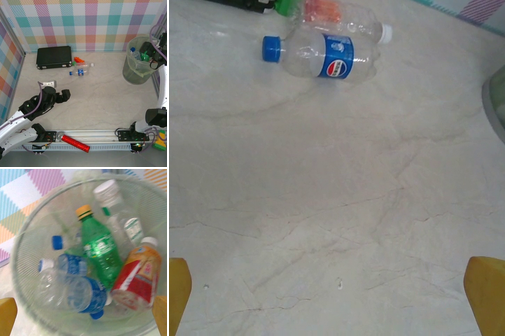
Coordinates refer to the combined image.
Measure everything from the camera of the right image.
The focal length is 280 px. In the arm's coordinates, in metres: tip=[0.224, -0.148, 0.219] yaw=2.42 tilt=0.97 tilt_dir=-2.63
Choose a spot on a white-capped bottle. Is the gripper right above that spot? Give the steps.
White-capped bottle: pixel (349, 17)
Going straight down, the gripper lands at: (234, 288)
Error right in the image ~ 0.110 m
Error up in the image ~ 0.367 m
Image right, in the arm's axes = (cos(yaw), sin(yaw)) = (cos(2.42), sin(2.42)) = (-0.751, 0.661)
Image up, in the arm's axes = (-sin(yaw), cos(yaw)) = (-0.661, -0.751)
Move = error right * image right + error up * image up = 0.110 * (-0.751, 0.661) + 0.367 * (-0.661, -0.751) = (-0.325, -0.203) m
New position = tip + move = (0.224, -0.148) + (-0.325, -0.203) = (-0.101, -0.351) m
Length of the move = sqrt((-0.325)**2 + (-0.203)**2) = 0.383 m
Lined up (within 0.02 m)? 0.383 >= 0.02, so no
